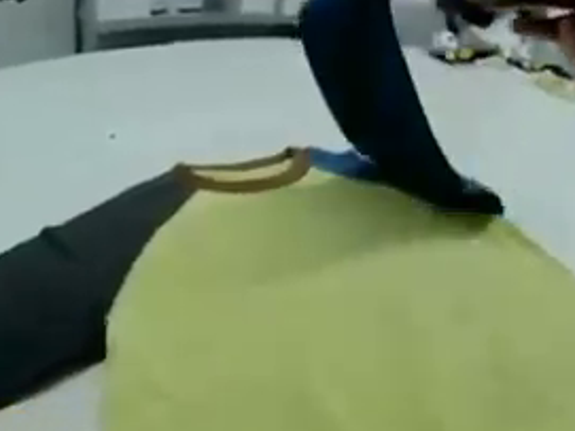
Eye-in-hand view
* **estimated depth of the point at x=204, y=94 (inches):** 25.8
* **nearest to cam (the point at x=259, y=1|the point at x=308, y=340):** point at x=308, y=340
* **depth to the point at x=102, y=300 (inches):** 10.1
